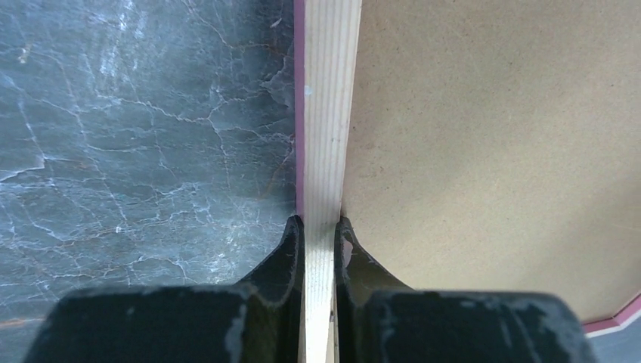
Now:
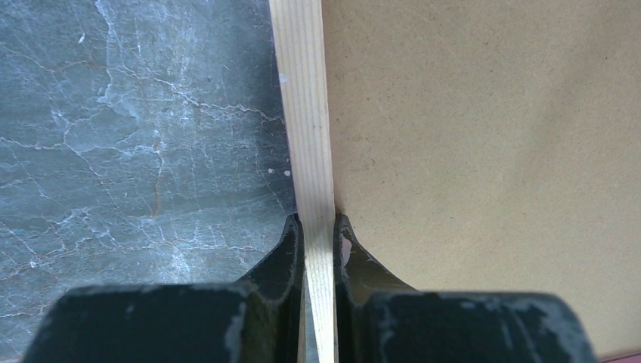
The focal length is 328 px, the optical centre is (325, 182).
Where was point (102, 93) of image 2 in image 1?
[269, 78]
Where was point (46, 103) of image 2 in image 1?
[210, 77]
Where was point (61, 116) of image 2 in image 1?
[219, 92]
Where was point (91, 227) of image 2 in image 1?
[194, 201]
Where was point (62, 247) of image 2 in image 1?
[155, 217]
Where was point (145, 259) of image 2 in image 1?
[230, 237]
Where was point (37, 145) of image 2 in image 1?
[180, 116]
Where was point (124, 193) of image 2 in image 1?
[242, 174]
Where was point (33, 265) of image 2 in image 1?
[118, 230]
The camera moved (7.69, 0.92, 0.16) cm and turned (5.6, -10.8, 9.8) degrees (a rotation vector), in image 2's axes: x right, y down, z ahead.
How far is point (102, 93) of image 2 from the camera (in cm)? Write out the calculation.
Match in image 1: (269, 78)
Lens distortion: small
Without the rotation = (269, 78) rotated by (-5.6, 10.8, -9.8) degrees = (318, 119)
Disparity in x = 318 - 102 = 216 px
Pixels from centre = 318 - 325 = -7 px
Depth = (focal length * move right - pixels from centre * move ahead) / disparity = (328 * 7.69 - (-7) * 0.16) / 216 = (2522.32 - (-1.12)) / 216 = 2523.44 / 216 = 11.7 cm
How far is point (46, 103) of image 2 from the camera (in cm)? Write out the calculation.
Match in image 1: (210, 77)
Lens distortion: small
Without the rotation = (210, 77) rotated by (-5.6, 10.8, -9.8) degrees = (265, 130)
Disparity in x = 265 - 46 = 219 px
Pixels from centre = 265 - 325 = -60 px
Depth = (focal length * move right - pixels from centre * move ahead) / disparity = (328 * 7.69 - (-60) * 0.16) / 219 = (2522.32 - (-9.6)) / 219 = 2531.92 / 219 = 11.6 cm
